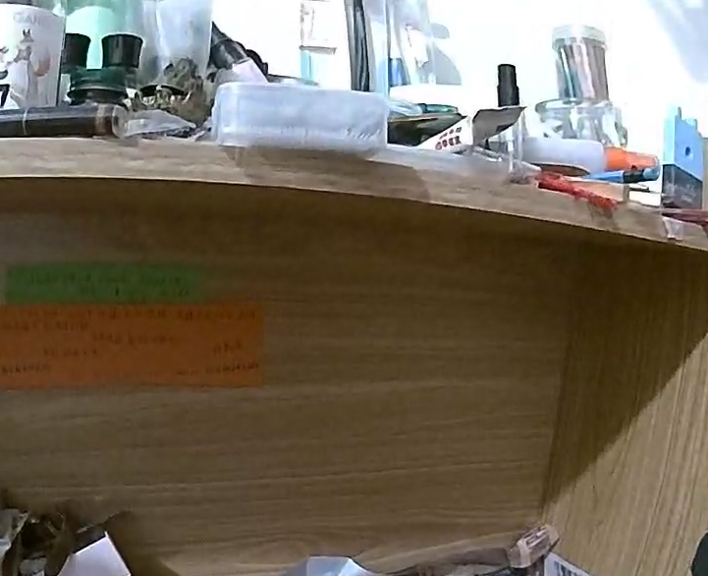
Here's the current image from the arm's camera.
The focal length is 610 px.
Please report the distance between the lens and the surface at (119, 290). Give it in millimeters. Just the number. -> 412
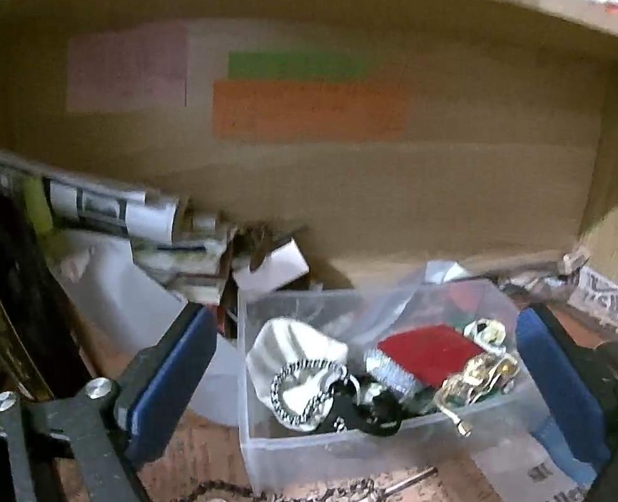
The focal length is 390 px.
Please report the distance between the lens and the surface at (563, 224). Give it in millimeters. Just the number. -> 490
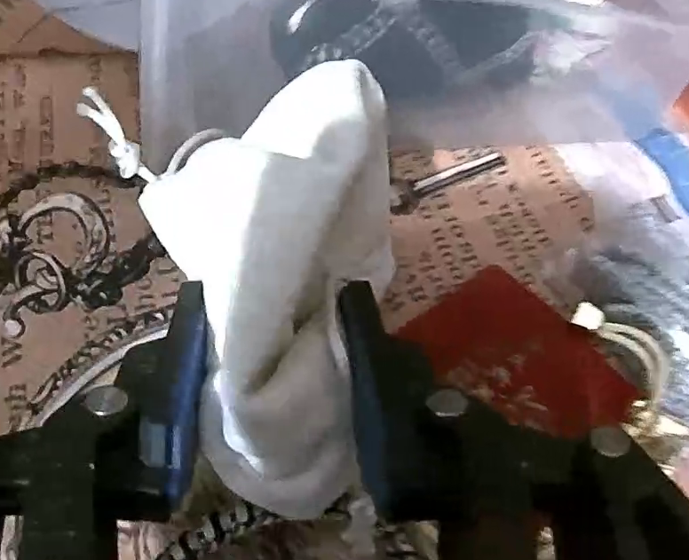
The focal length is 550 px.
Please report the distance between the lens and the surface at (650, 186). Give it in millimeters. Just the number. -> 229
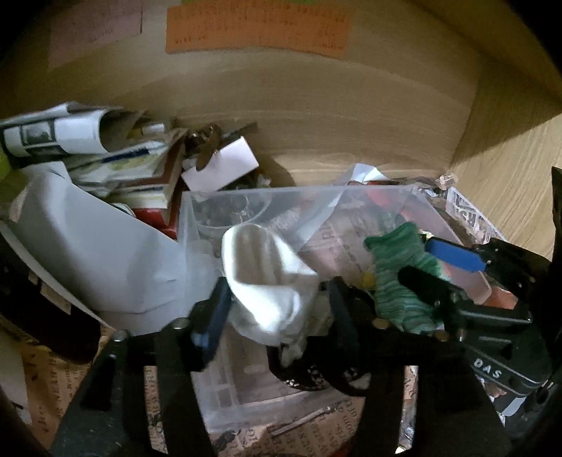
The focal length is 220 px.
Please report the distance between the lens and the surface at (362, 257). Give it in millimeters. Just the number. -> 237
